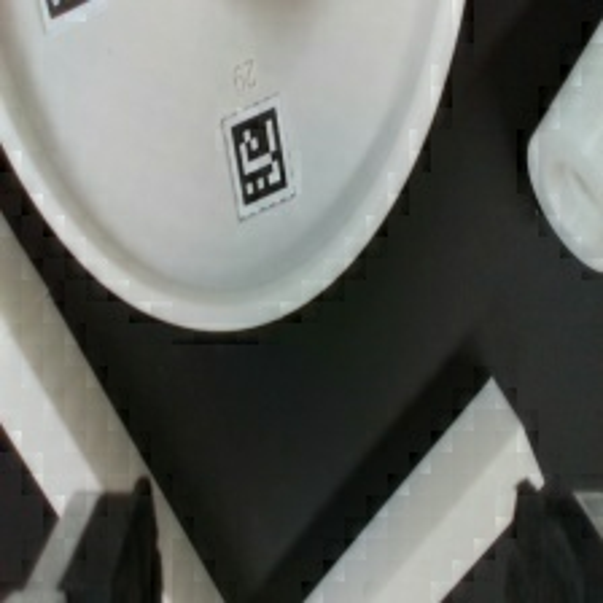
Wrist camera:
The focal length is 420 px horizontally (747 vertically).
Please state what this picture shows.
The picture shows a large white rounded object bearing black-and-white marker tags, surrounded by several pale objects on a dark surface, with dark gripper parts at the lower edge.
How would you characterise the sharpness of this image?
The image is somewhat soft, with visible compression artefacts.
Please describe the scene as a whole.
A large white object with a rounded rim occupies the upper left of the view and carries black-and-white marker tags. Long pale pieces lie at the lower left and lower right, and a white rounded object is partly visible at the right edge. The surface beneath is dark, and dark gripper parts appear along the bottom edge.
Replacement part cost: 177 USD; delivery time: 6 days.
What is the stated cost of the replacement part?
177 USD
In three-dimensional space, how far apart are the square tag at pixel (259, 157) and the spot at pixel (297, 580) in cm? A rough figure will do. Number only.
13
